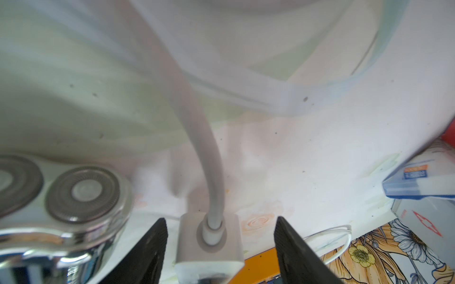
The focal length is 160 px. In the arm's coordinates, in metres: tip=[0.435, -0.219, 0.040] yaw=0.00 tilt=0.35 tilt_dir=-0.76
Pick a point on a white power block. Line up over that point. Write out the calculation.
White power block: at (207, 262)
Going straight down, the gripper lands at: (222, 227)
Error right in the image ≈ -0.011 m
Error up in the image ≈ -0.003 m
Image right, in the arm's axes = (cos(yaw), sin(yaw)) = (cos(0.00), sin(0.00)) = (1.000, 0.000)
Image up, in the arm's axes = (-sin(yaw), cos(yaw)) = (0.000, 1.000)
Move = error right × image right + error up × image up = -0.011 × (1.000, 0.000) + (-0.003) × (0.000, 1.000) = (-0.011, -0.003) m
Target = tip + move = (0.435, -0.219) + (-0.011, -0.003) = (0.424, -0.222) m
Length of the move = √((-0.011)² + (-0.003)²) = 0.011 m
Lined up before the move (within 0.02 m)? 0.011 < 0.02, so yes
